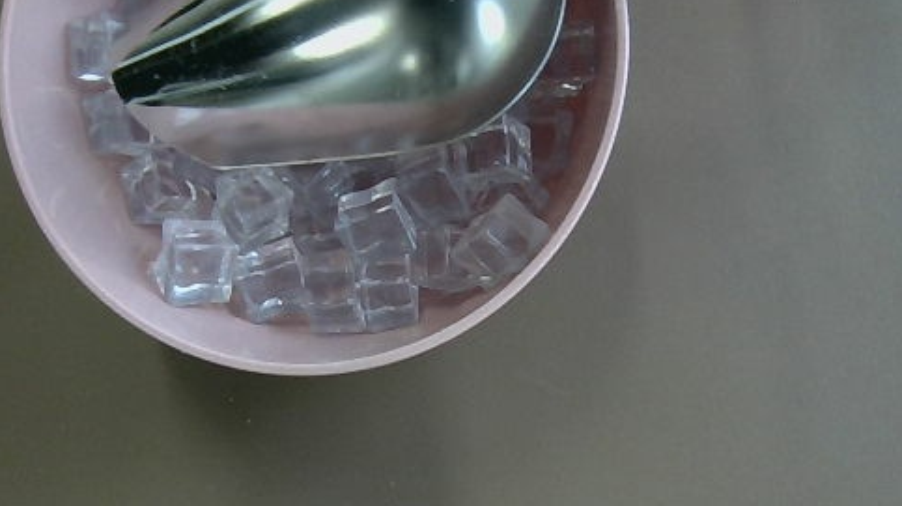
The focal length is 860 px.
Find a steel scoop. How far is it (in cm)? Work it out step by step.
Location: (312, 45)
Opposite edges: (116, 47), (551, 47)
Size in pixels = 551 - 116 = 435 px
Physical size: about 14.9 cm
Distance = focal length * physical size / size in pixels = 860 * 14.9 / 435 = 29.5 cm
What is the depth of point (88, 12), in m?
0.31
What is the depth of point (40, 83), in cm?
29.6
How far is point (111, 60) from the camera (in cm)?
29.9
